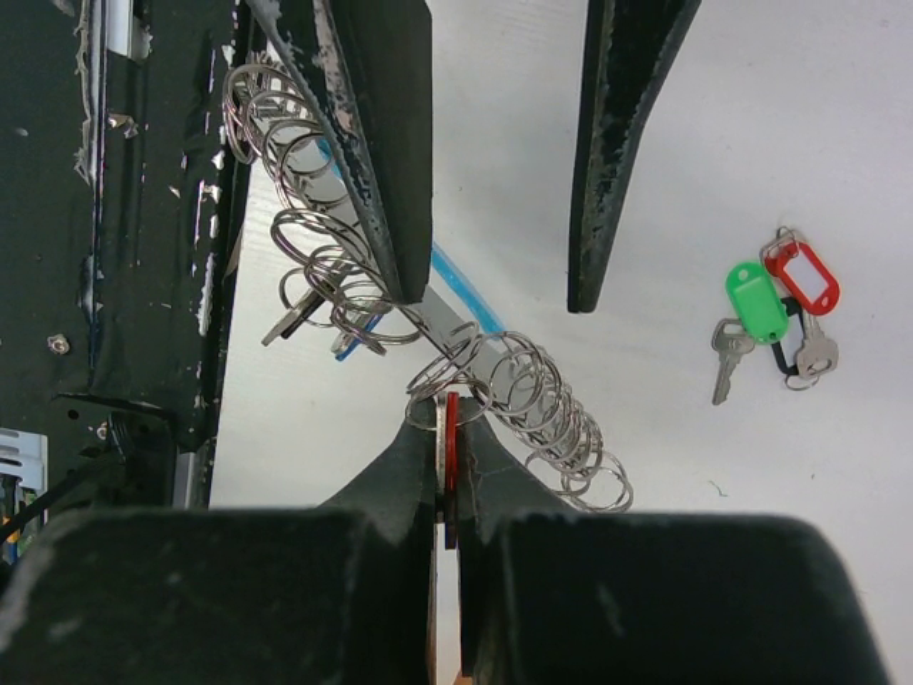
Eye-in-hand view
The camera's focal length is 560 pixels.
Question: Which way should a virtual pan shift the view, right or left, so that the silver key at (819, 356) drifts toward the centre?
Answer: right

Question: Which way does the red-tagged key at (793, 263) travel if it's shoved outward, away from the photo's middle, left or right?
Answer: right

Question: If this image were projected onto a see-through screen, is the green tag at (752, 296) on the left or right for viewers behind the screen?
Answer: left

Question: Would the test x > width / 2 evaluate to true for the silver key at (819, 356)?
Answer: yes

